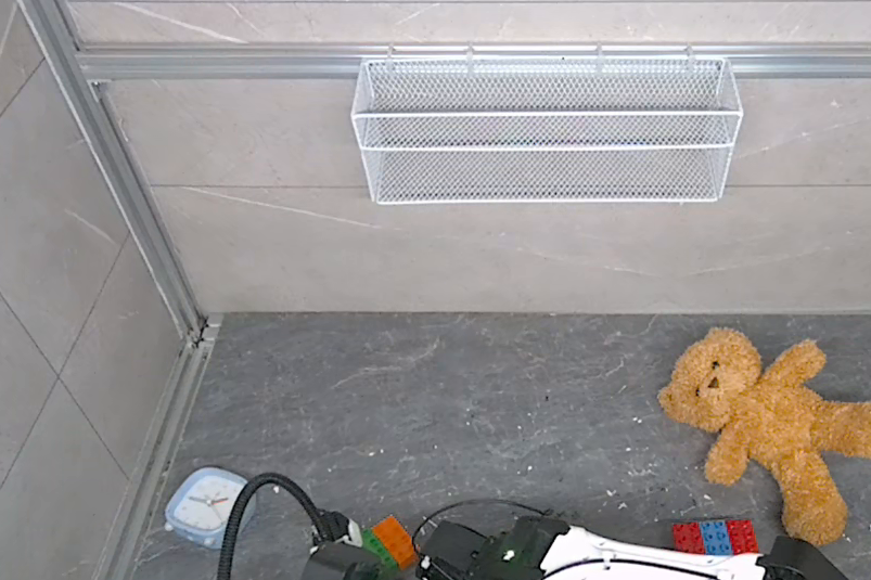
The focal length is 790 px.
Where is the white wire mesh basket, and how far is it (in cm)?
(654, 139), 90.0 cm
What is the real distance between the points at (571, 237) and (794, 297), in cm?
37.3
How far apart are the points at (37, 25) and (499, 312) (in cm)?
67.8
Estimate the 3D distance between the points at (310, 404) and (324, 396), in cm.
2.5
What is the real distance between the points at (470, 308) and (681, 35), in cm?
50.9
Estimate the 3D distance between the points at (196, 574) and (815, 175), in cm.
95.2
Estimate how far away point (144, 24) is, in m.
0.912
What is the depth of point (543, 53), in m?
0.906
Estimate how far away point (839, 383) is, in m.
1.161
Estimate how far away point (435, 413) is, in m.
1.112
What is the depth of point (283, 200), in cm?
110.1
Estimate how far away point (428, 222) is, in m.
1.143
